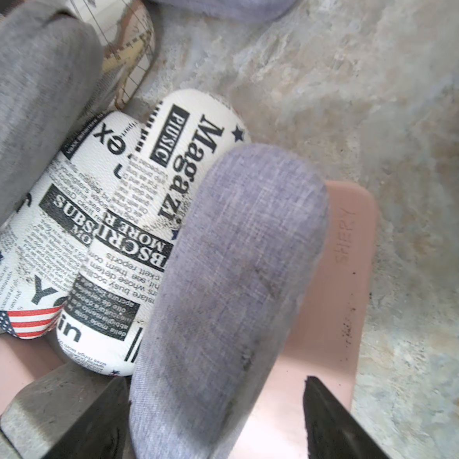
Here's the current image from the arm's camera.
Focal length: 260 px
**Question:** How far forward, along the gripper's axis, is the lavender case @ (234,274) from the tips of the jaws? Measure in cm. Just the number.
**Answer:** 1.9

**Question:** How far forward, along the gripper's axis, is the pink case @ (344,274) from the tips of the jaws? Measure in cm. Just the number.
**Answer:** 4.0

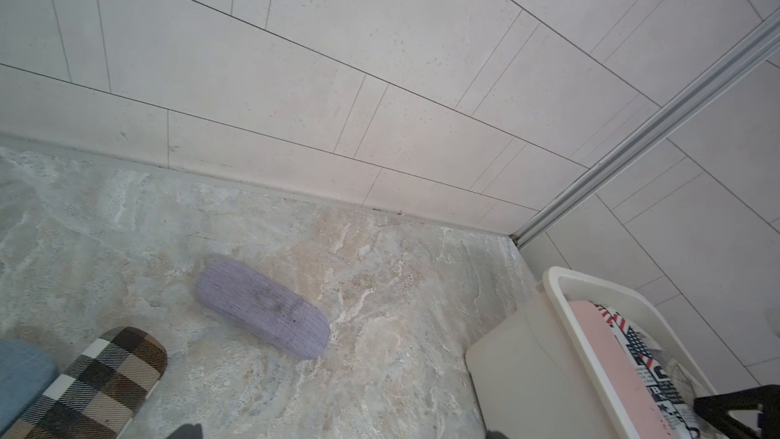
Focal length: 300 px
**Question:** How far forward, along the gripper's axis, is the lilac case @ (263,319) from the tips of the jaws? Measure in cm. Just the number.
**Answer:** 20.3

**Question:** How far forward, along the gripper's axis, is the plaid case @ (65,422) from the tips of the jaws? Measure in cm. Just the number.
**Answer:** 8.3

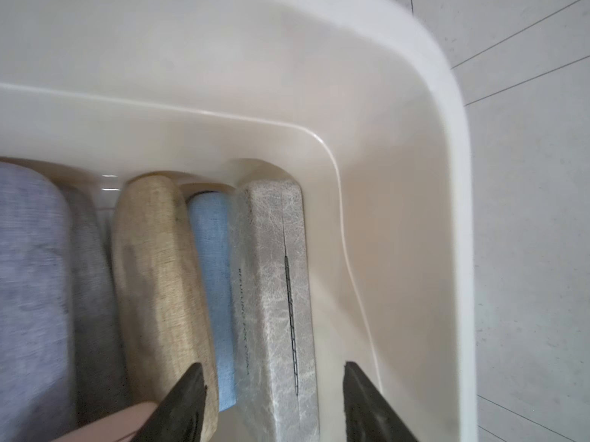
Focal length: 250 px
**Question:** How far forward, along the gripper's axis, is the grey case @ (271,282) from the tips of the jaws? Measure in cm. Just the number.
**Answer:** 5.3

